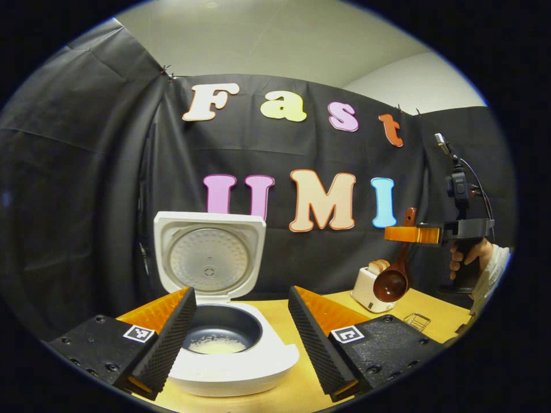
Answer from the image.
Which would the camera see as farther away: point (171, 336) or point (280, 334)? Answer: Point (280, 334).
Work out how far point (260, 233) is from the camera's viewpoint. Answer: 37.6cm.
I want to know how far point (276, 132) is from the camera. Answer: 78.6cm.
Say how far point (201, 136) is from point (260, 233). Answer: 64.7cm.
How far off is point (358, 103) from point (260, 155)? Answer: 71.9cm.
